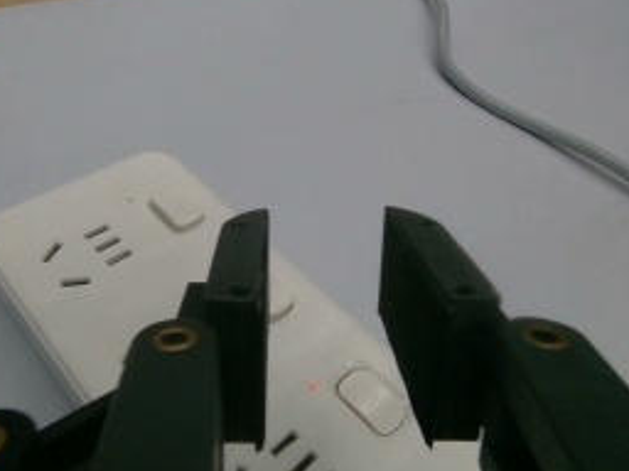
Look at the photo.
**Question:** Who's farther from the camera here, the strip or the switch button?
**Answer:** Out of the strip and the switch button, the one further from the camera is the strip.

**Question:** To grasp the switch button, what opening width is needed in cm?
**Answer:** In reality, the switch button is 1.1 cm wide.

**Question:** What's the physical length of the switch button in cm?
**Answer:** The maximum extent of the switch button is roughly 1.8 cm.

